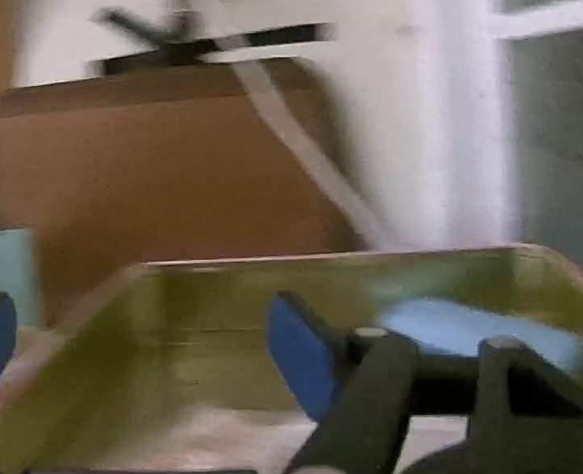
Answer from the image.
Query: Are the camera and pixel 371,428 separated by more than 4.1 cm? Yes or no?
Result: yes
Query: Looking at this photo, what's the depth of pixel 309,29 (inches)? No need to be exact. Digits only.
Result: 23
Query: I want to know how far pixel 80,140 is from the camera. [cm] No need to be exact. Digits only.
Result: 53
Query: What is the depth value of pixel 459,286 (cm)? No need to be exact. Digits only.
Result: 44
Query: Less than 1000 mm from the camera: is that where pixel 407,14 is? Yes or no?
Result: yes
